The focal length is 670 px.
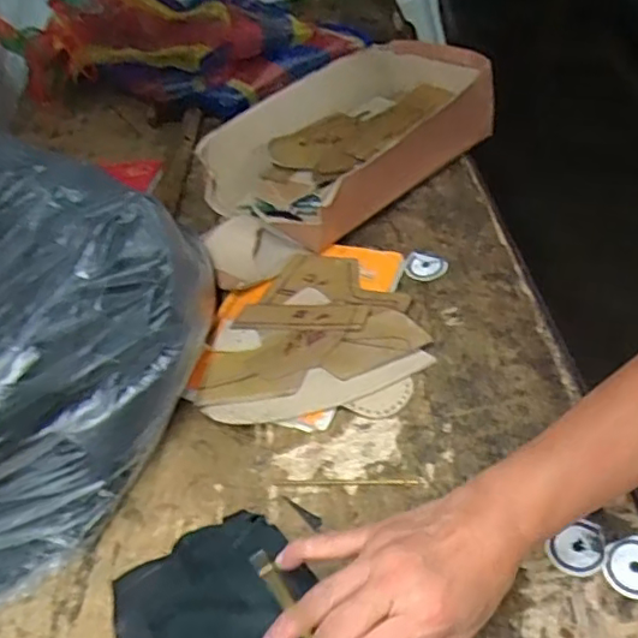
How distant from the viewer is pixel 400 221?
68.3cm

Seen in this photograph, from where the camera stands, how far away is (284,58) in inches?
35.37

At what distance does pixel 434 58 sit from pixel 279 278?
0.34 meters

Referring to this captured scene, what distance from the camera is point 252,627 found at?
35.6 centimetres

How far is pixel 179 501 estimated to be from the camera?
0.50 metres

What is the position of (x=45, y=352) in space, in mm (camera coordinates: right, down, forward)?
(-171, 21, 432)

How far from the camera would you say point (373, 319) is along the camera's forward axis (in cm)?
57.0

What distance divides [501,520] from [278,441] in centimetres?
21.6

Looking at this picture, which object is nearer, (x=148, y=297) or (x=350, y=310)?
(x=148, y=297)

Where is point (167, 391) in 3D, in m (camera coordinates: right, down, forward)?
(-0.109, 0.052, 0.494)

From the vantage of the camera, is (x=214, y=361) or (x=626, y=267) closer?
(x=214, y=361)

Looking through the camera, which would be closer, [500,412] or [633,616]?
[633,616]

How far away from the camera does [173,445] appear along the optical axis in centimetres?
54.2

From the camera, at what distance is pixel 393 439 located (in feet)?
1.65

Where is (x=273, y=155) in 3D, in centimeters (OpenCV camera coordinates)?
(-4.9, -17.8, 74.2)

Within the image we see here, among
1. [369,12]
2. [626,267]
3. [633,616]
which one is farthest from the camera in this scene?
[626,267]

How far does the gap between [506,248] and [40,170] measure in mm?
397

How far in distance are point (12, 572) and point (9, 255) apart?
0.718ft

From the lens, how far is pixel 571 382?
1.658ft

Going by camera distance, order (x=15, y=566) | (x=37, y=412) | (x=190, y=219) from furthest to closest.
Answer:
(x=190, y=219)
(x=15, y=566)
(x=37, y=412)

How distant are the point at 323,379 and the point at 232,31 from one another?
1.819 feet

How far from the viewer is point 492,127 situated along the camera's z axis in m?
0.74

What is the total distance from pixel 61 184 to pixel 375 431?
29.0 cm
